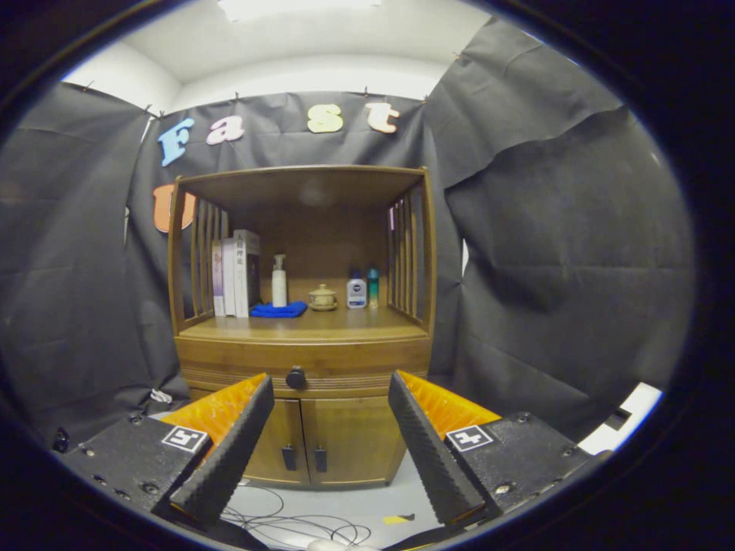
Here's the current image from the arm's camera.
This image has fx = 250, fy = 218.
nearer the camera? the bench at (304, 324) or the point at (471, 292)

The bench at (304, 324), by the look of it.

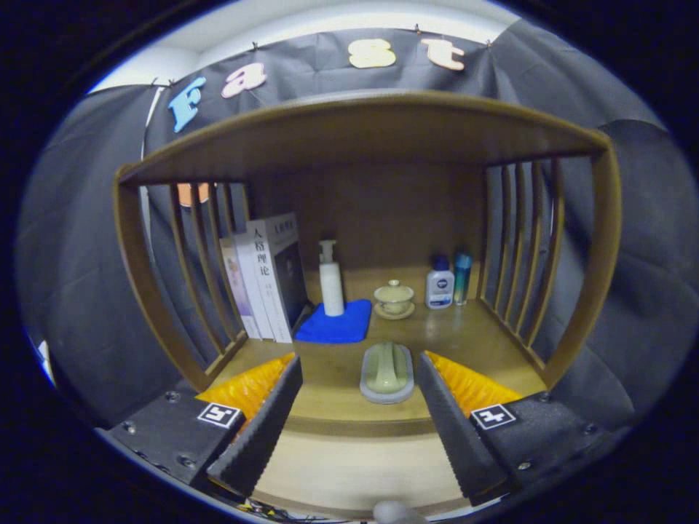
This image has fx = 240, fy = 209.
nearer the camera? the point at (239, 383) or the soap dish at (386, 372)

The point at (239, 383), by the look of it.

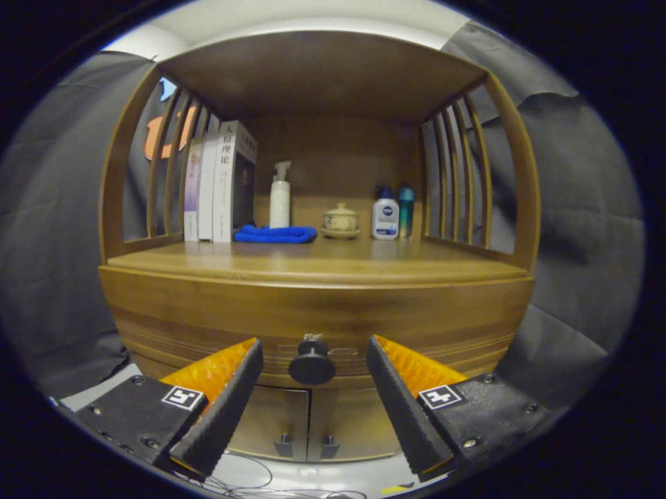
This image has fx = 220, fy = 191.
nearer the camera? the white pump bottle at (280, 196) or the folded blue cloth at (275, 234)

The folded blue cloth, by the look of it.

